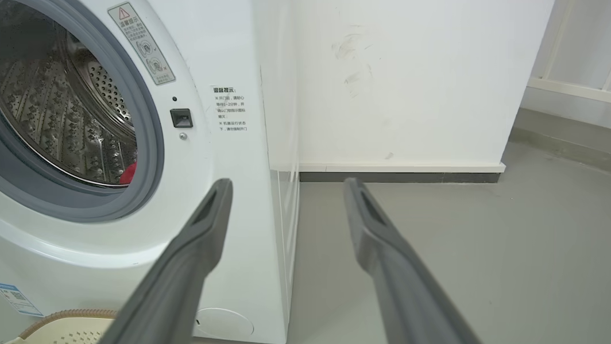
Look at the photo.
Of the surface at (126, 231) and the surface at (331, 290), the lower depth value goes to the surface at (126, 231).
Of the surface at (403, 193) and the surface at (39, 260), the lower depth value goes to the surface at (39, 260).
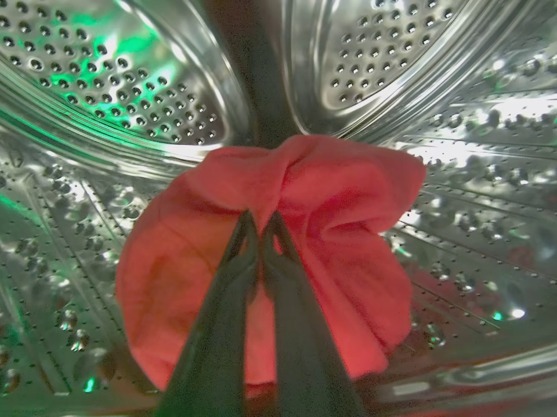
Of the surface at (370, 108) and the surface at (229, 24), the lower depth value goes to the surface at (229, 24).
Of the surface at (405, 119) and the surface at (531, 55), the lower depth value goes to the surface at (531, 55).
